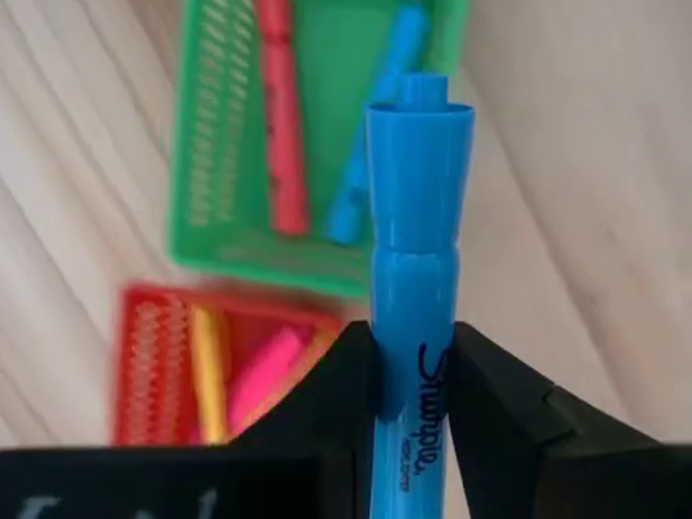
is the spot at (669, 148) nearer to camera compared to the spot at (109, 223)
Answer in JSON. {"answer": true}
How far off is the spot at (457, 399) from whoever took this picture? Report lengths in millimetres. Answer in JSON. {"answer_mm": 89}
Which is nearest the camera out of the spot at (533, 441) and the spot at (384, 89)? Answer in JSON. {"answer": "spot at (533, 441)"}
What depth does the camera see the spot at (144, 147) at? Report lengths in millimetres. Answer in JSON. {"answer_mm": 284}
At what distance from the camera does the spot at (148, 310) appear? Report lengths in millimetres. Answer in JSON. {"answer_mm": 252}
